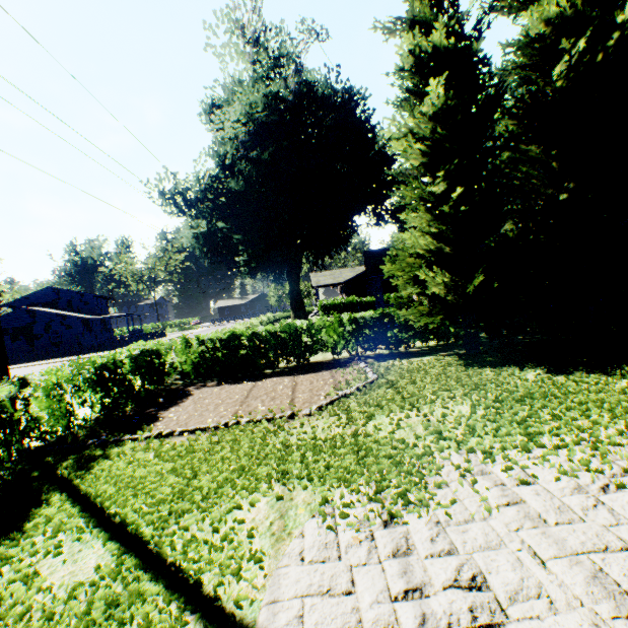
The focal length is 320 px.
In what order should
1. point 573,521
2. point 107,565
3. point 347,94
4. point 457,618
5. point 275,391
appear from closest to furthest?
point 457,618 → point 573,521 → point 107,565 → point 275,391 → point 347,94

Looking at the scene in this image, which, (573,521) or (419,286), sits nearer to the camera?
(573,521)

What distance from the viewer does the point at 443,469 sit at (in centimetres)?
448

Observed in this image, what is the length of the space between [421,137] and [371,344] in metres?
7.71

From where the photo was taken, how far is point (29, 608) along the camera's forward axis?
122 inches

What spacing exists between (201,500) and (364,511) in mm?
2294

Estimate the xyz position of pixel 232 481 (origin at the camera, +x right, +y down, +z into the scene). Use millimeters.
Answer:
(-1207, 2496, 4805)

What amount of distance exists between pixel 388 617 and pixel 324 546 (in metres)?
0.96

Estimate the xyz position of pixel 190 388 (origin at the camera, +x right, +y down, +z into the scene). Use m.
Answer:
(-4.57, 2.75, 11.98)

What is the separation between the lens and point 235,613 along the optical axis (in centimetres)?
278

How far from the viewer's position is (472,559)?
9.77 feet

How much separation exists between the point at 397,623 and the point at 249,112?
24840 millimetres

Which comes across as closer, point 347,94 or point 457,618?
point 457,618

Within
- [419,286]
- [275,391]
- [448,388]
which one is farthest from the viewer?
[419,286]

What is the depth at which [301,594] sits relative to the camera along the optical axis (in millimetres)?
2871

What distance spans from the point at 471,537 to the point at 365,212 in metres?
36.0

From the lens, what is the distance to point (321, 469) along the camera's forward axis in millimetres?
4855

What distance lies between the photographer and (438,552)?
3107mm

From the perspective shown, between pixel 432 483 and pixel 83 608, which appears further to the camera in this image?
pixel 432 483

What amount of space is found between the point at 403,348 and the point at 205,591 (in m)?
11.9

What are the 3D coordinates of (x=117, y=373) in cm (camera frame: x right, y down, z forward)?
(-584, 179, 963)

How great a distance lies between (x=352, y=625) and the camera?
8.30 ft

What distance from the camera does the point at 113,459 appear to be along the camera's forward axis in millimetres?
6395
